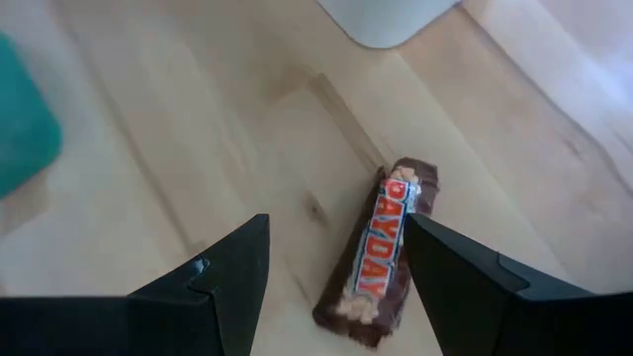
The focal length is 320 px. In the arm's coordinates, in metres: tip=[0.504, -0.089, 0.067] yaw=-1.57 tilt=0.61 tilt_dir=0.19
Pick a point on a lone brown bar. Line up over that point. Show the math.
Lone brown bar: pixel (381, 251)
Spot straight below the gripper: (349, 238)
Offset right in the image ≈ 0.014 m
Offset up in the image ≈ -0.006 m
Image right, in the arm's axes = (cos(yaw), sin(yaw)) = (cos(-1.57), sin(-1.57)) = (0.001, -1.000)
Image up, in the arm's axes = (-sin(yaw), cos(yaw)) = (1.000, 0.001)
Move = offset right × image right + offset up × image up = 0.014 × (0.001, -1.000) + (-0.006) × (1.000, 0.001) = (-0.006, -0.014) m
Goal = tip + move = (0.504, -0.089) + (-0.006, -0.014) = (0.498, -0.103) m
Length of the move = √((-0.006)² + (-0.014)²) = 0.015 m
Lined up before moving (within 0.02 m)? 0.015 < 0.02, so yes
